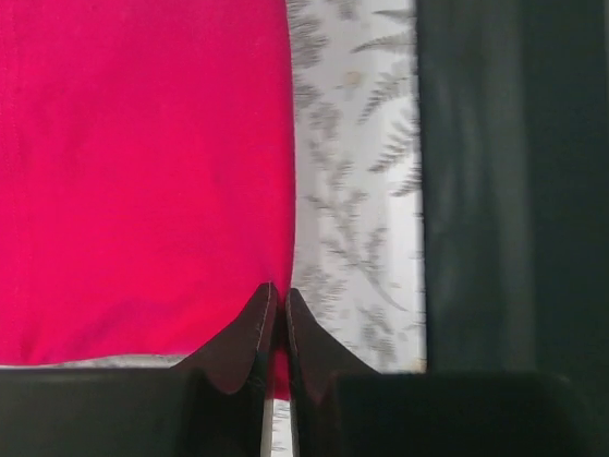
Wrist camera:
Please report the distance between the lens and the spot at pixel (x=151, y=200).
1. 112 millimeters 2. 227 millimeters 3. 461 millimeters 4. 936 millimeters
2

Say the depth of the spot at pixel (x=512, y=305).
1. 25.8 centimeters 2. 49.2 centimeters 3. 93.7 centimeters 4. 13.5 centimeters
1

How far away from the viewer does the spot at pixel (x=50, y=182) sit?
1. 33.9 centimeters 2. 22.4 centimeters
2

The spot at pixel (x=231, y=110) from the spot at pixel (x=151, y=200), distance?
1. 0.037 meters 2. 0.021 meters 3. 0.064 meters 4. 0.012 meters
3

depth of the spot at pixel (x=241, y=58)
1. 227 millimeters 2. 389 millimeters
1

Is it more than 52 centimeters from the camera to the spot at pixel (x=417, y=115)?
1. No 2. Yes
1

